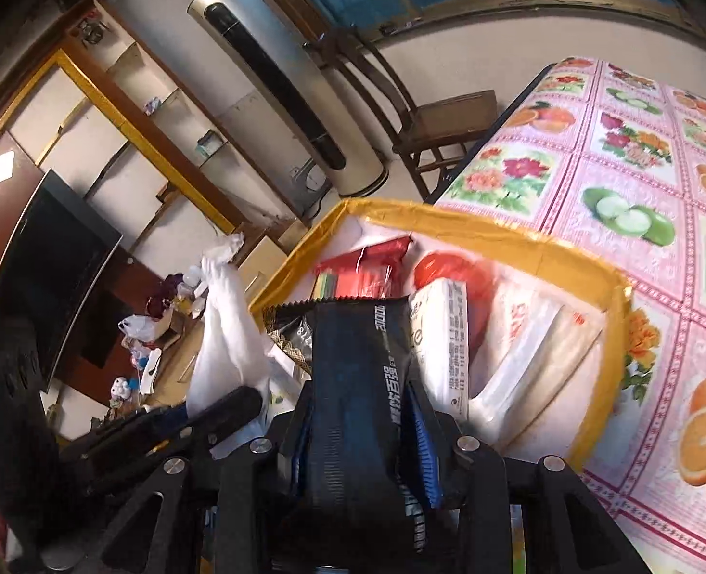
Q: which one closer to camera, point (166, 285) or point (602, 228)?
A: point (602, 228)
Q: which one closer to camera, point (188, 288) or point (563, 235)?
A: point (563, 235)
Q: which one closer to camera, point (170, 150) or point (353, 101)?
A: point (170, 150)
